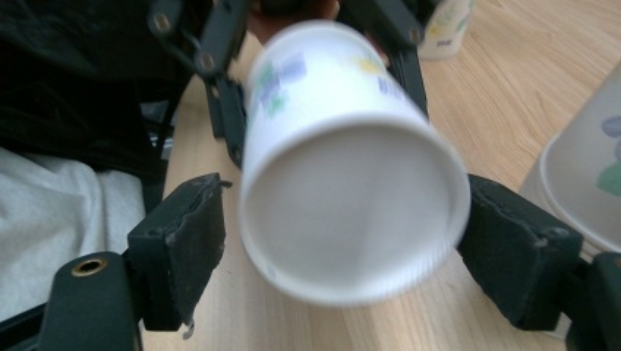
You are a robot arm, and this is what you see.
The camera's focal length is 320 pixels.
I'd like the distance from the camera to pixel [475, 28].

35.9 centimetres

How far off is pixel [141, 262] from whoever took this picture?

6.9 centimetres

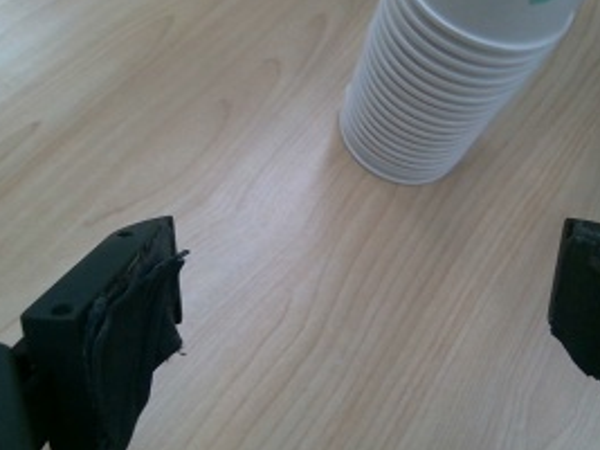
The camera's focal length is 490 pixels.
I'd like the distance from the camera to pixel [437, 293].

23.9 centimetres

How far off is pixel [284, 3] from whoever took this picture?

30.6 centimetres

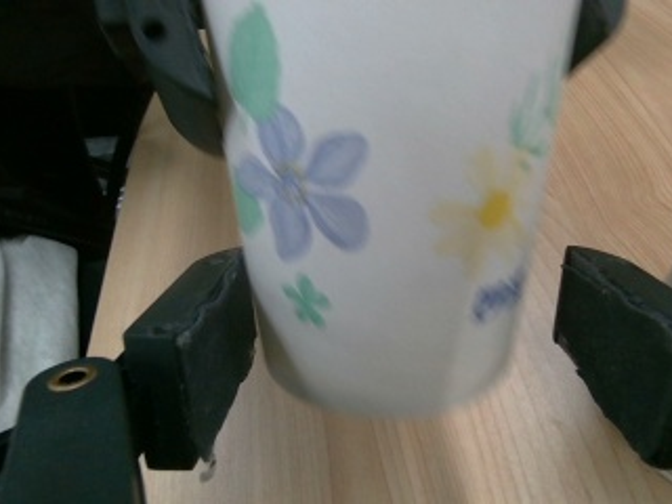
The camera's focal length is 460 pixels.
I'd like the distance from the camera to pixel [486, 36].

6.8 centimetres

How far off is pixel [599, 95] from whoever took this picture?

27.9 centimetres

